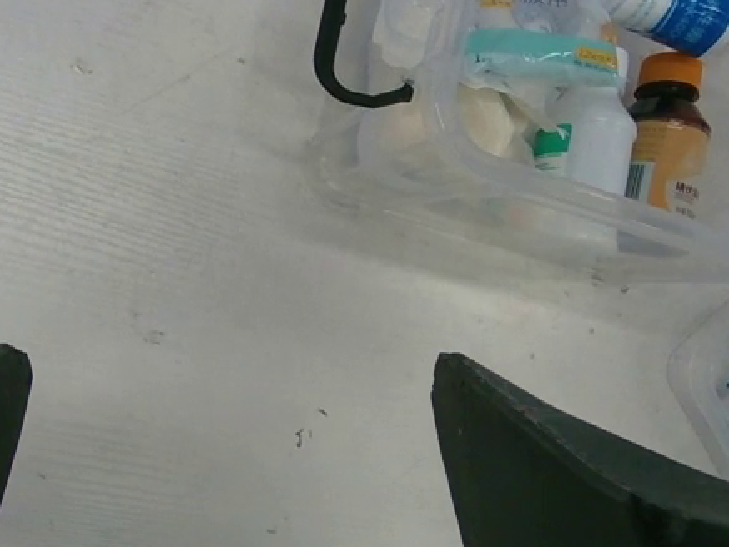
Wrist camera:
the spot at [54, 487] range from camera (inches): 11.3
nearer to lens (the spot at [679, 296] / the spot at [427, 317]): spot at [427, 317]
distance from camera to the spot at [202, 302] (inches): 12.4
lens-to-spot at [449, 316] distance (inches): 14.6
